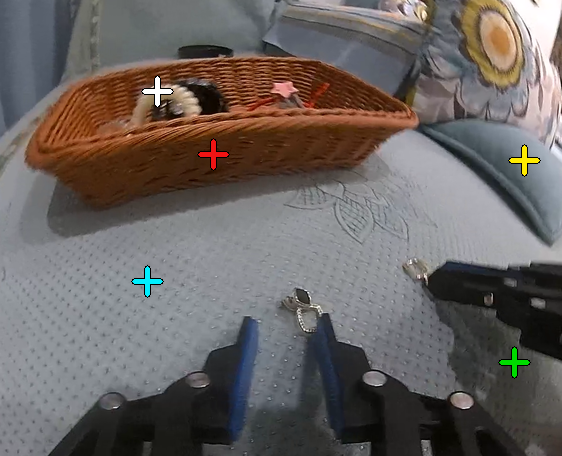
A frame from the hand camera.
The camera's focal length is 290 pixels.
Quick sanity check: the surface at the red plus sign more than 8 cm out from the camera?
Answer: yes
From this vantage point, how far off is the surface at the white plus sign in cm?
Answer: Estimated at 16.5 cm.
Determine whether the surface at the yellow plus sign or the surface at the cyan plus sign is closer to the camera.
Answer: The nearer one is the surface at the cyan plus sign.
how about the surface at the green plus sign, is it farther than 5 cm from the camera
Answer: yes
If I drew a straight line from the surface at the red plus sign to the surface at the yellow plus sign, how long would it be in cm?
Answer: Just about 41.3 cm.
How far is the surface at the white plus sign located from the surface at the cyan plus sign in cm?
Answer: It comes to 12.2 cm.
